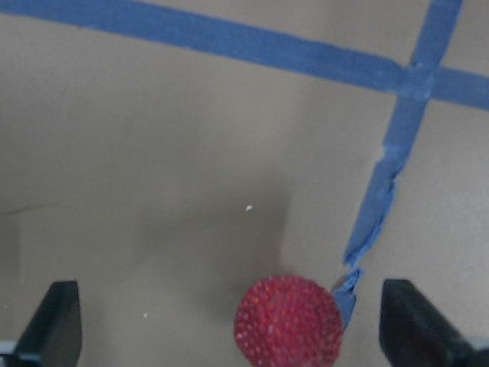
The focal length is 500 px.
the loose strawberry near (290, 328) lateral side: Right
